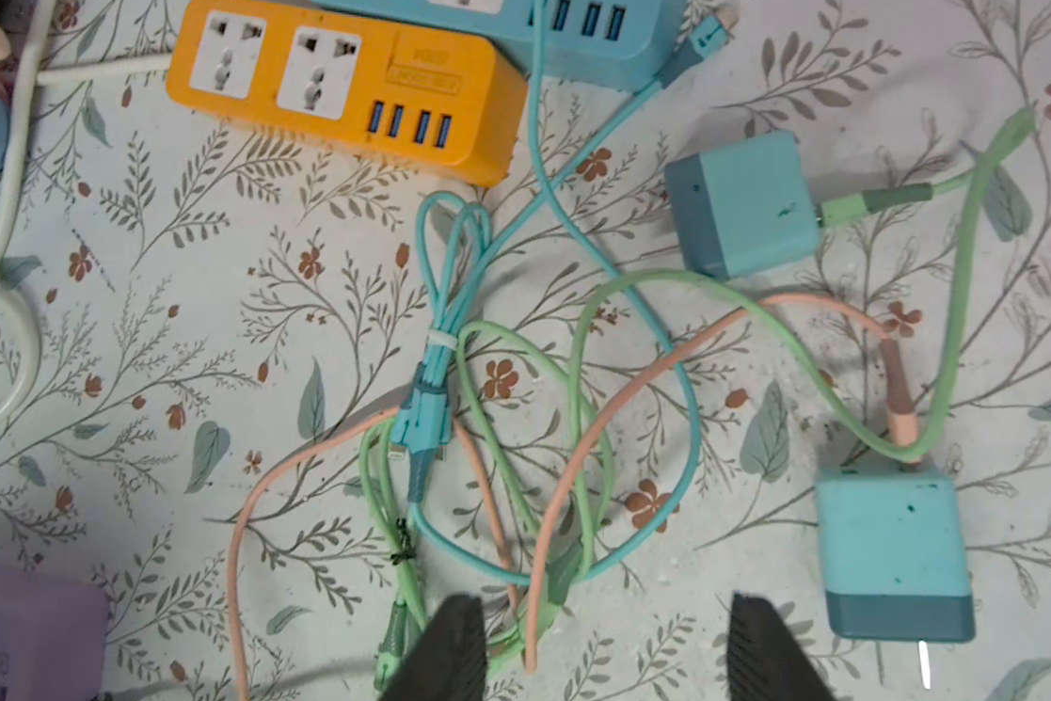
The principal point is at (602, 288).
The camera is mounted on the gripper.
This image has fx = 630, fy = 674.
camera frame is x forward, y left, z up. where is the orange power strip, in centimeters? (25.1, 7.5, 6.8)
